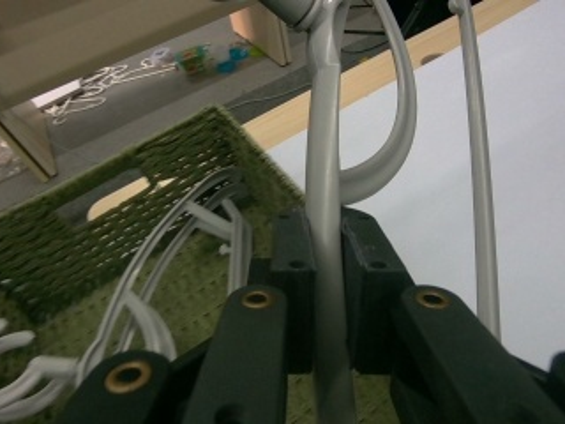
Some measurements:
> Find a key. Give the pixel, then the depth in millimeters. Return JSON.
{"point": null, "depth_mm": null}
